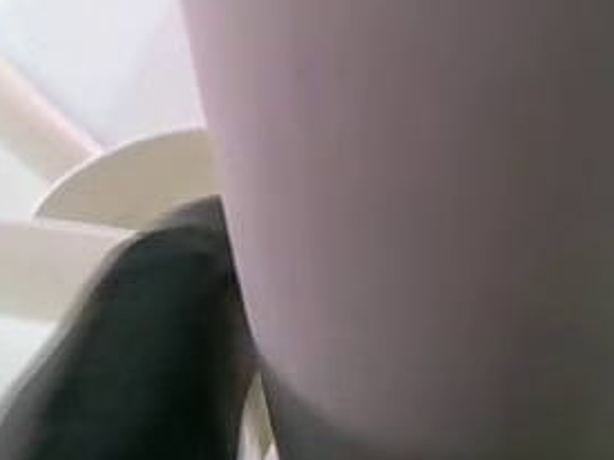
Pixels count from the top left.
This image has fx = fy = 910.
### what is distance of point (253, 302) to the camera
about 6.3 cm

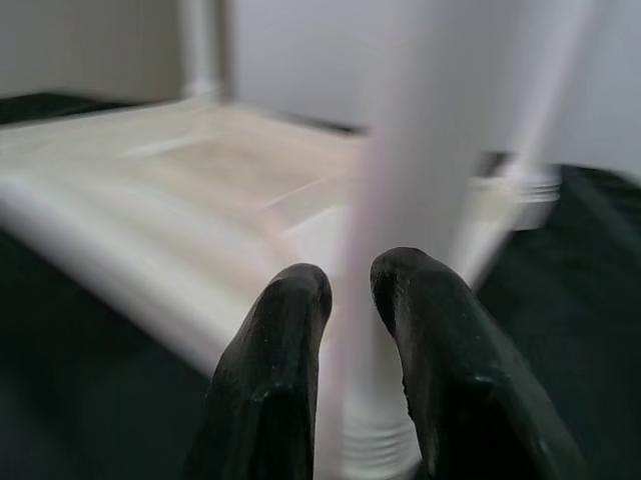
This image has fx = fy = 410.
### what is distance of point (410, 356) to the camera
about 7.3 cm

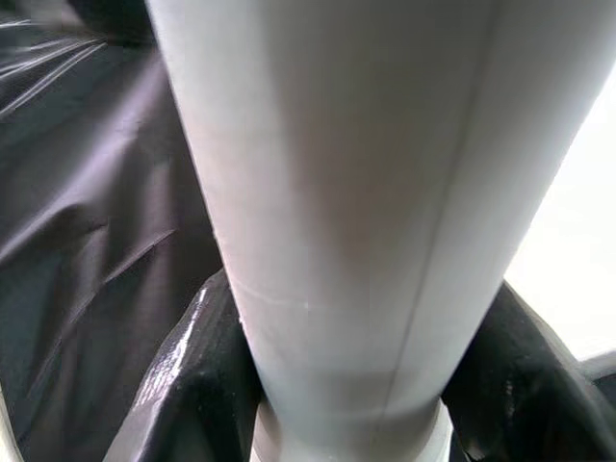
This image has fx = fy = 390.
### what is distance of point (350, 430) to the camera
about 6.5 cm

